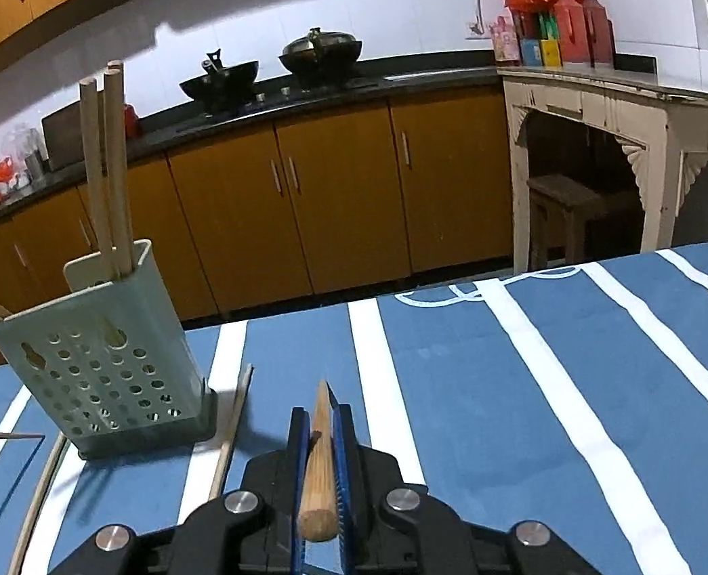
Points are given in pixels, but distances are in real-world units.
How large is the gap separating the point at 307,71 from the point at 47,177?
125.3 cm

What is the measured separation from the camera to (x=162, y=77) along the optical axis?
1.602 m

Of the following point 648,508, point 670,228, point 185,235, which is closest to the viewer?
point 648,508

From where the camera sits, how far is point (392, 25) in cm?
161.4

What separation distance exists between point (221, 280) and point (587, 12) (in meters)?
1.919

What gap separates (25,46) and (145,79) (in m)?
0.693

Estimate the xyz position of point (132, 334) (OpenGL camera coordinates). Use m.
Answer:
(-0.136, -0.028, -0.232)

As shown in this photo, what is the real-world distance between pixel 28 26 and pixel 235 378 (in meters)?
1.862

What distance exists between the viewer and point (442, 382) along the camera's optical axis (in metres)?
0.308

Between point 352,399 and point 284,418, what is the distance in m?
0.054

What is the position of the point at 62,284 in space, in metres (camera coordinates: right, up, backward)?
(-1.196, 0.033, -1.427)

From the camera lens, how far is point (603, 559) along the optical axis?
6.31 inches

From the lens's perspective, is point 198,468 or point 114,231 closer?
point 114,231

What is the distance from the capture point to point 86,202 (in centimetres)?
129.1

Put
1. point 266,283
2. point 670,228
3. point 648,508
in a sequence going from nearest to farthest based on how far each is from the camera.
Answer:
1. point 648,508
2. point 670,228
3. point 266,283

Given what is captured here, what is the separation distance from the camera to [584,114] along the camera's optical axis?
2.697 feet

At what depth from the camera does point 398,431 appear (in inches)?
10.72

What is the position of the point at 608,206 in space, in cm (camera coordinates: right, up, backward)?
(73.5, 24.1, -103.0)

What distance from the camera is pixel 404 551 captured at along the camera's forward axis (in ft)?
0.214

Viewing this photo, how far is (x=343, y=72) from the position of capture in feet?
4.725

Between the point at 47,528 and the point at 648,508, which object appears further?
the point at 47,528

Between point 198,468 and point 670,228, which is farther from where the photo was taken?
point 670,228

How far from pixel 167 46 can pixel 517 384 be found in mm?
1963
